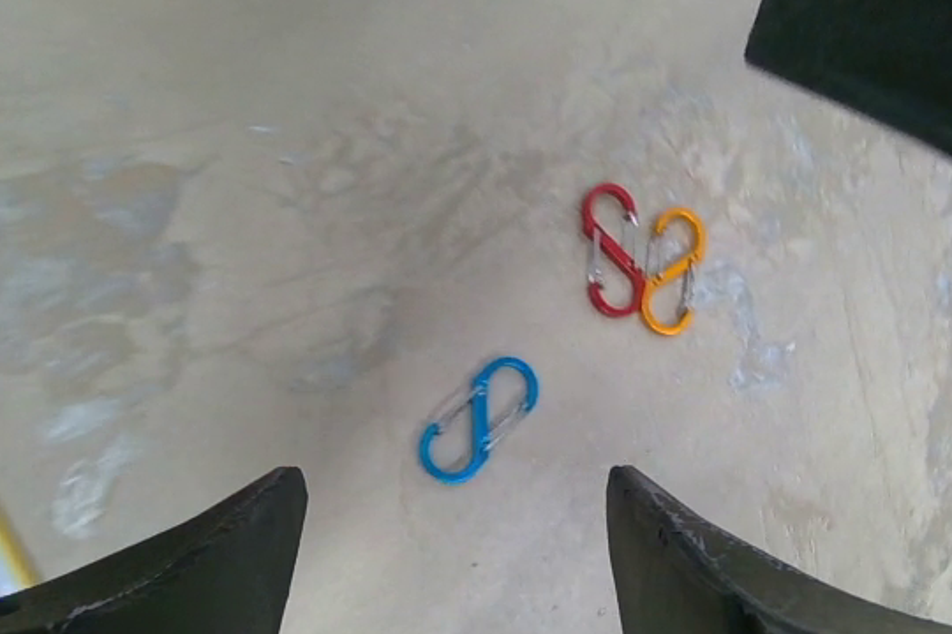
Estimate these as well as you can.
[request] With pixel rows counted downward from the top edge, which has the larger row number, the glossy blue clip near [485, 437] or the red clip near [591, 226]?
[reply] the glossy blue clip
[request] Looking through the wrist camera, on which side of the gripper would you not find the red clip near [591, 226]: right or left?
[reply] left
